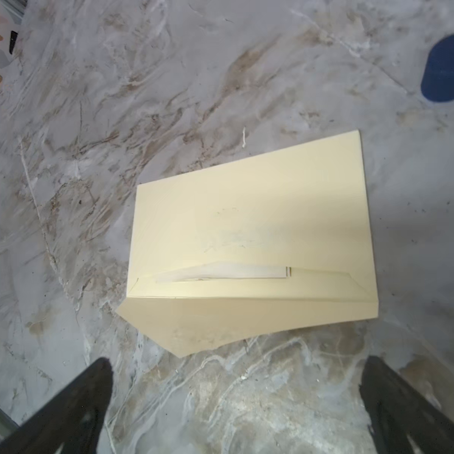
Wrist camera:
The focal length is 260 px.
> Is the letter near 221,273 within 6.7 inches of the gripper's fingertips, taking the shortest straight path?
Yes.
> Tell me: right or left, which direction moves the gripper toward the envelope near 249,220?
Right.
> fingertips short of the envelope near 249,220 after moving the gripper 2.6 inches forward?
Yes.
